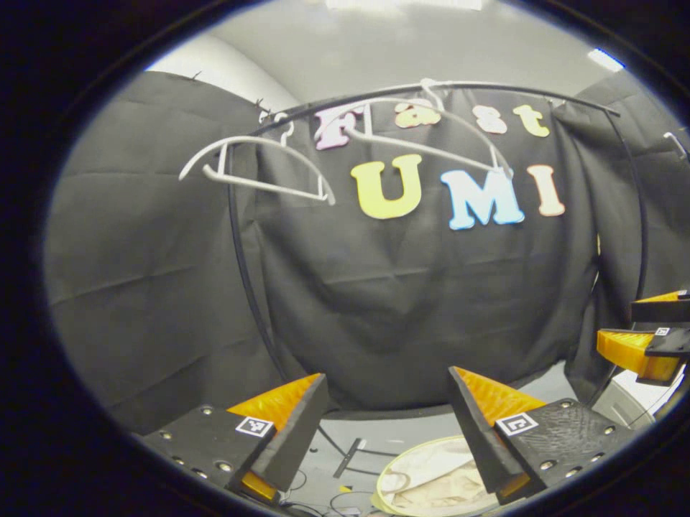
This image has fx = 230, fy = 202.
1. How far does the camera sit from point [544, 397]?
roughly 0.627 meters
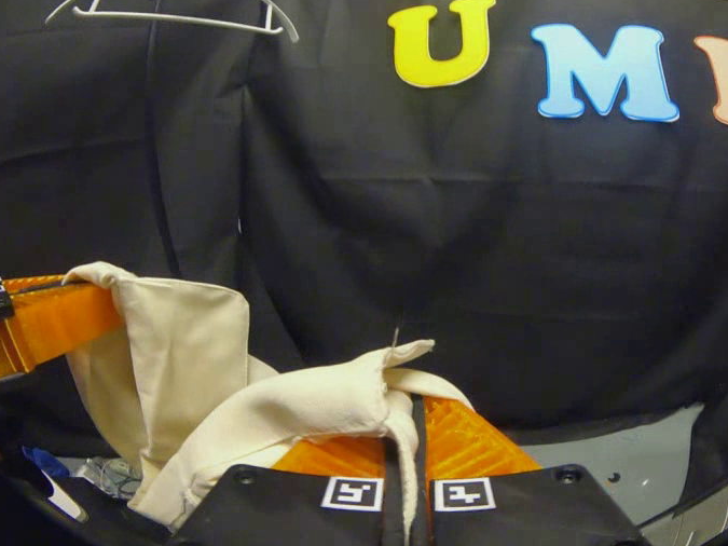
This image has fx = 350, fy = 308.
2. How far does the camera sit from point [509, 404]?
roughly 0.836 meters
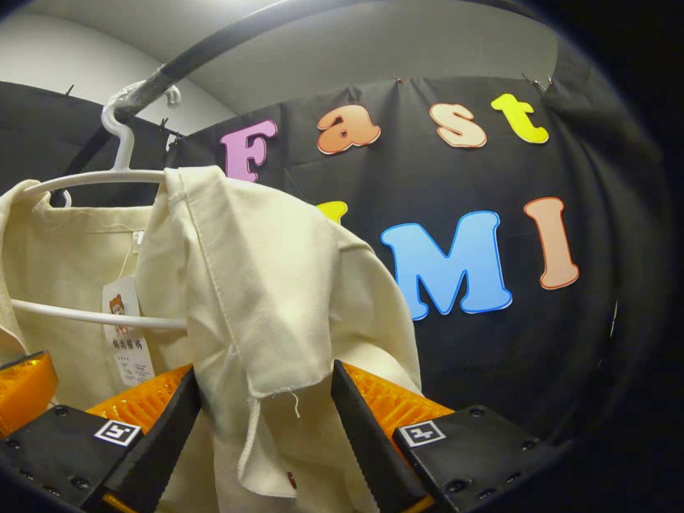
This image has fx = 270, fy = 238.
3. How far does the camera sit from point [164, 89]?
roughly 0.113 meters
